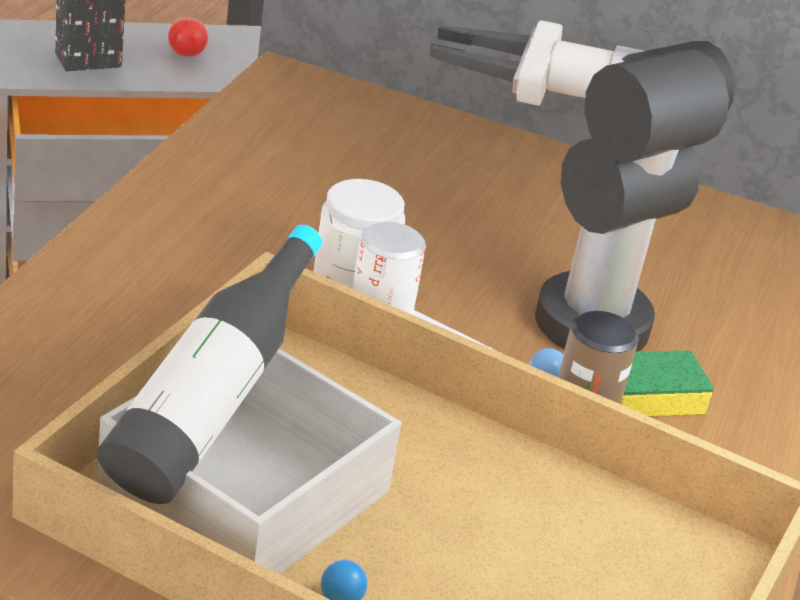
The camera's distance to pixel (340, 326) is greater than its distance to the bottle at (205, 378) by 0.3 m.
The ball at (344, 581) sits 1.4 m from the camera.
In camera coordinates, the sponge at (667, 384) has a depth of 1.7 m.
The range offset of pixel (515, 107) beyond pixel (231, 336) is 0.7 m.
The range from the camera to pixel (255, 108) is 2.1 m.
